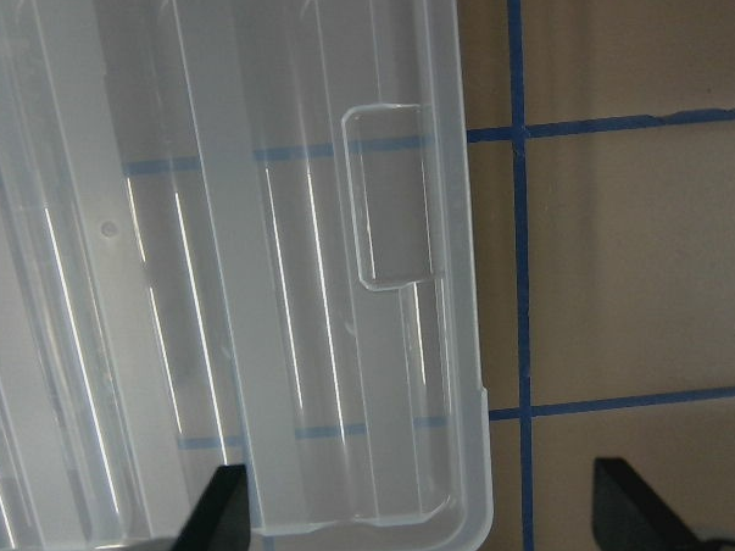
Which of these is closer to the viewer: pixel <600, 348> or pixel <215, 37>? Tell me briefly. Pixel <215, 37>, by the look of it.
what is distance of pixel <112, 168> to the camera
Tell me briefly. Estimated at 42.4 cm.
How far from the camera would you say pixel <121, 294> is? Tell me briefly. Looks like 44.2 cm.
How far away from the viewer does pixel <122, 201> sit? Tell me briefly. It's about 43.2 cm away.
